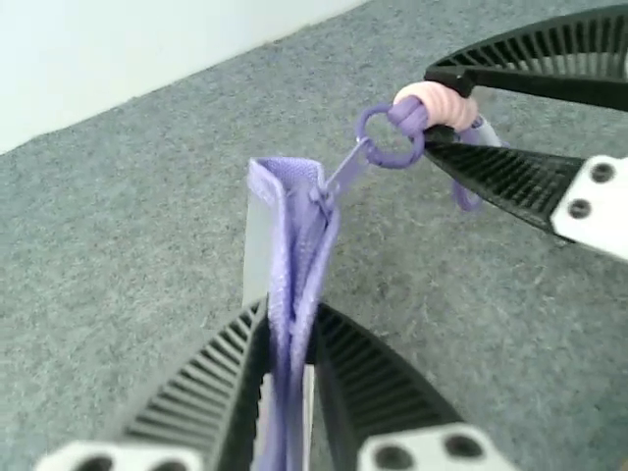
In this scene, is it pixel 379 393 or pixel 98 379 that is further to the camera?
pixel 98 379

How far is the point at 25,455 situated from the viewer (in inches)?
12.45

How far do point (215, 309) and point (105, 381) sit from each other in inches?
3.78

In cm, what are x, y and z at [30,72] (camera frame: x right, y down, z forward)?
(-27.1, -15.8, 42.5)

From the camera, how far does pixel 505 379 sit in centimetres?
31.1

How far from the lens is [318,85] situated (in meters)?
0.483

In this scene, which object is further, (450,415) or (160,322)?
(160,322)

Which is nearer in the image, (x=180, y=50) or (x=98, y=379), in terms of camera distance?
(x=98, y=379)

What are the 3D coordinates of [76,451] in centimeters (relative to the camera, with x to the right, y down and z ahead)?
(-3.8, 3.5, 7.2)

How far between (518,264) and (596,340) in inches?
2.94

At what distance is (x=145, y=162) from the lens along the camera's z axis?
0.452 metres

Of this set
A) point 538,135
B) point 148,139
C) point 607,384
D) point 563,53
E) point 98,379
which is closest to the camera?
point 563,53

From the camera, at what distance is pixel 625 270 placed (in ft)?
1.123

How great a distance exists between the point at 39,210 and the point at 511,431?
17.66 inches

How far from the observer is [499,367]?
0.316m

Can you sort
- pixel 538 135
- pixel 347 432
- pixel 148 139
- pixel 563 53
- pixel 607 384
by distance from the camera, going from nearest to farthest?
1. pixel 347 432
2. pixel 563 53
3. pixel 607 384
4. pixel 538 135
5. pixel 148 139

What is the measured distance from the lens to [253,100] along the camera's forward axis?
0.482m

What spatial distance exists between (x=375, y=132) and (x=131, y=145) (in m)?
0.253

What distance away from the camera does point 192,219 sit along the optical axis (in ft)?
1.340

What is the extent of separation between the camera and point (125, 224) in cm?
41.4

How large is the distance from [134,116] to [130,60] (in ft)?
0.191

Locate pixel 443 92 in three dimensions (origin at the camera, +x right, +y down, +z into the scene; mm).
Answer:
(54, -60, 184)

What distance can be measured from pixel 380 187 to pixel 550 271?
0.508 feet
